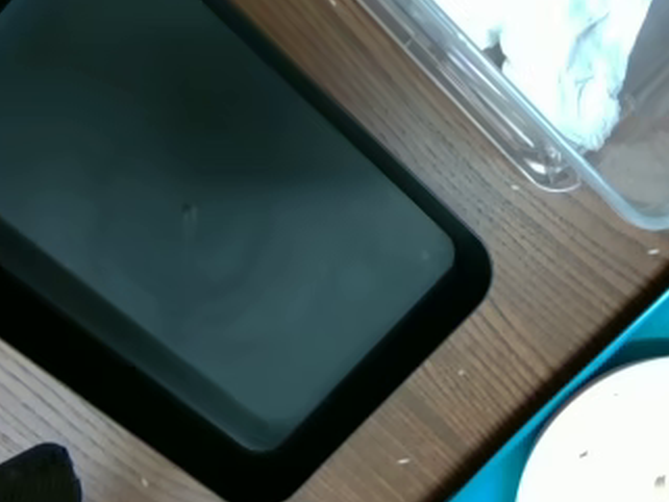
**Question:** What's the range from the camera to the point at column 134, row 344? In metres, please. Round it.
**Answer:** 0.37 m

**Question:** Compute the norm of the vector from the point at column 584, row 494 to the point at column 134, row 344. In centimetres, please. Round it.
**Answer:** 27 cm

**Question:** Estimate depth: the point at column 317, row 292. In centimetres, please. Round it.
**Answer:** 37 cm

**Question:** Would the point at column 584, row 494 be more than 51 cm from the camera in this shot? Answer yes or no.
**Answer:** no

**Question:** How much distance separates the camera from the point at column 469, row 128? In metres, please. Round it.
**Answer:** 0.35 m

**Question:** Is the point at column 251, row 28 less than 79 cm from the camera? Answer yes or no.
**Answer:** yes

